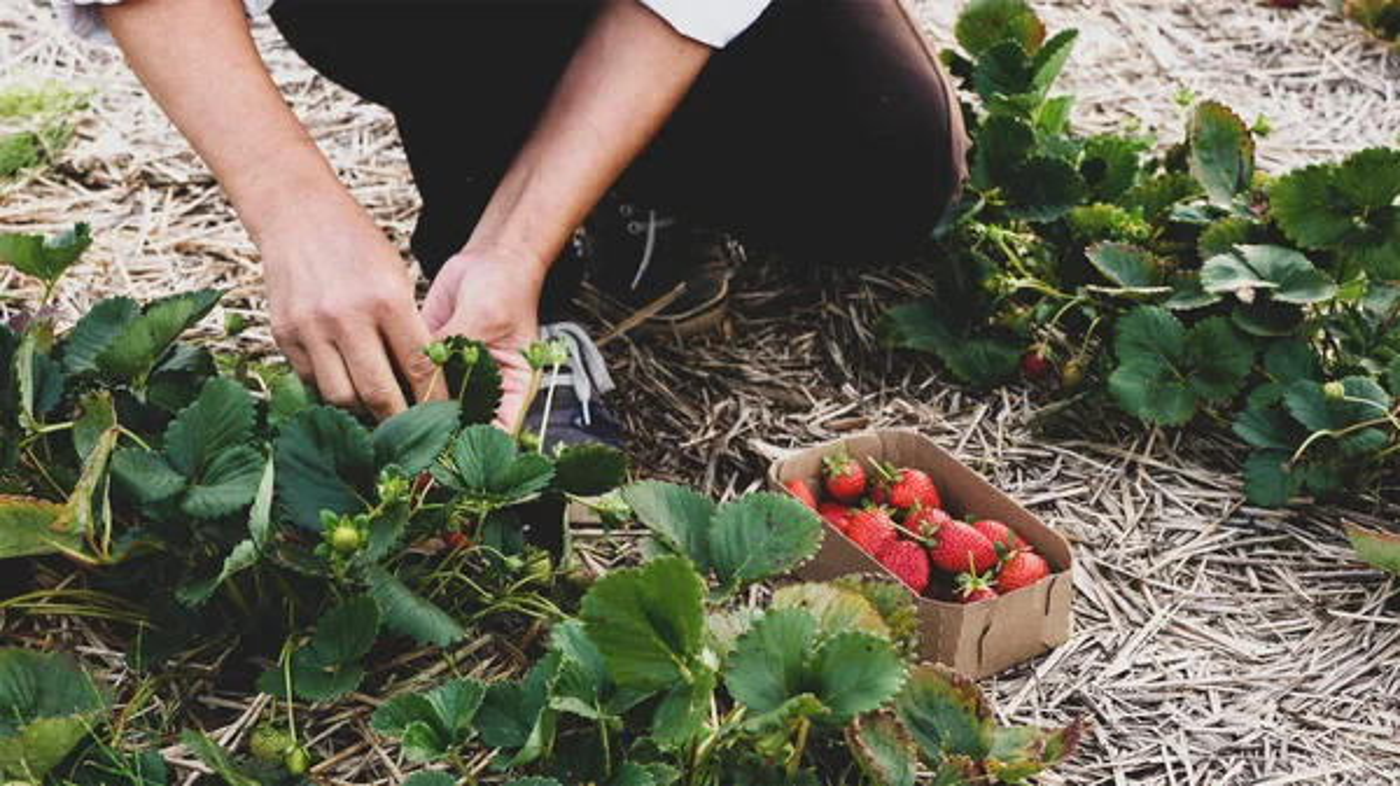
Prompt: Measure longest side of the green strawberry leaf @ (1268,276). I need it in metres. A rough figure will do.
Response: 0.1 meters.

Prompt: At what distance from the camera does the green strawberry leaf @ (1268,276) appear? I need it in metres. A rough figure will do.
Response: 1.5 meters.

